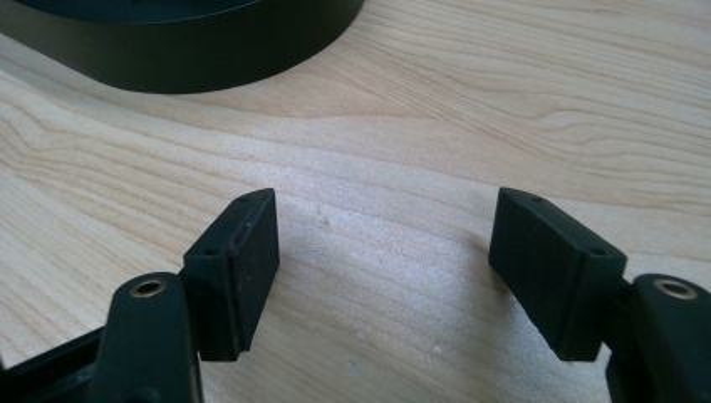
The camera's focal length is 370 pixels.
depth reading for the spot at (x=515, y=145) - 125 mm
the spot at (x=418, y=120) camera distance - 131 mm
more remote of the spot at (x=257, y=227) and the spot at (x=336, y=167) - the spot at (x=336, y=167)
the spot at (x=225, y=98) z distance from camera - 136 mm
